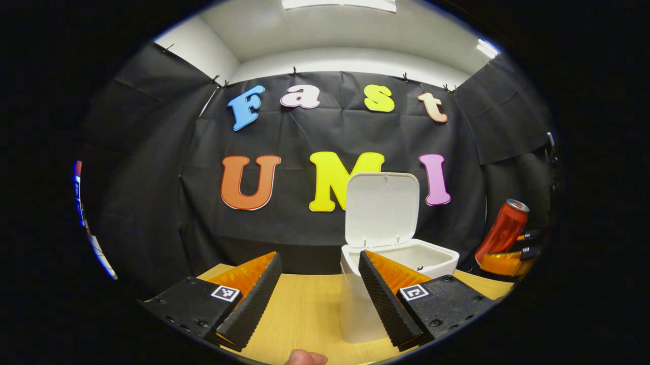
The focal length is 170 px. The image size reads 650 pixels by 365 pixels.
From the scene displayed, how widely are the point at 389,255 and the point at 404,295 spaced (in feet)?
1.090

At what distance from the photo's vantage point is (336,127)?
0.759m

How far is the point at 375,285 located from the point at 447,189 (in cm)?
82.3

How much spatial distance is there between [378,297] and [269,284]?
8.3 centimetres

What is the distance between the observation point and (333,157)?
0.723 metres

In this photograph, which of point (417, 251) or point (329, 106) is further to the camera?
point (329, 106)

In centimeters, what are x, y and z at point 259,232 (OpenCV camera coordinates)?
(-27.4, 23.1, 63.5)

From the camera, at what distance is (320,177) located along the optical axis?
27.84 inches

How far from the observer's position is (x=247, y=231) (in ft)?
2.064

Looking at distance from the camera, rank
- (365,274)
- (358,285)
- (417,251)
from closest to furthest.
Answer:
(365,274), (358,285), (417,251)

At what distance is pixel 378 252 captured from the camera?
34.2 cm

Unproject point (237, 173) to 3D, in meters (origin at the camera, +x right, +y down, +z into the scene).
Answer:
(-0.408, -0.066, 0.692)

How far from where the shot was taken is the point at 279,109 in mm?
765

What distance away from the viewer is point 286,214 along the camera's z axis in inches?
26.32

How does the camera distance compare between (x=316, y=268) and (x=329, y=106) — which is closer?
(x=316, y=268)

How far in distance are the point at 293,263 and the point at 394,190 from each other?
54.2 cm

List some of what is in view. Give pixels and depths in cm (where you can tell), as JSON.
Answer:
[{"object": "bin", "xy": [406, 261], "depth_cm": 33.3}, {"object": "wooden table", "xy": [304, 309]}, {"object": "can", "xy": [502, 230]}]

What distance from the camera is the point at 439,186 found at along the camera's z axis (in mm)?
655
